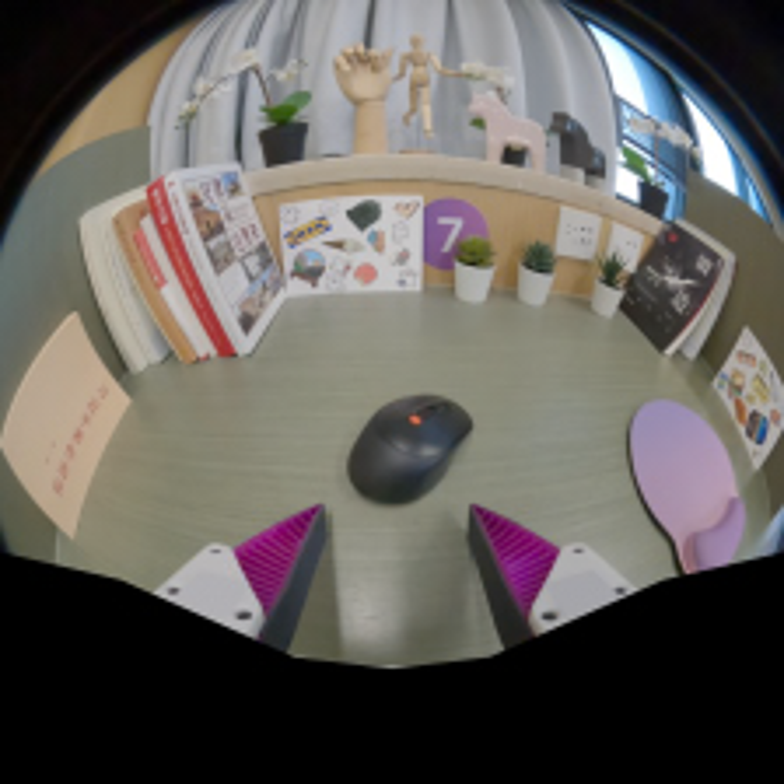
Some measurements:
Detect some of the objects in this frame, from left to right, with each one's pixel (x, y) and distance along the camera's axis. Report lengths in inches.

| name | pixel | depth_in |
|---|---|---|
| book | [169, 285] | 10.5 |
| book | [208, 222] | 10.1 |
| white sticker sheet | [337, 243] | 16.1 |
| black computer mouse | [404, 449] | 7.9 |
| purple round sign | [446, 222] | 15.8 |
| small potted succulent | [474, 257] | 15.4 |
| small potted succulent | [537, 267] | 15.8 |
| small potted succulent | [614, 278] | 15.4 |

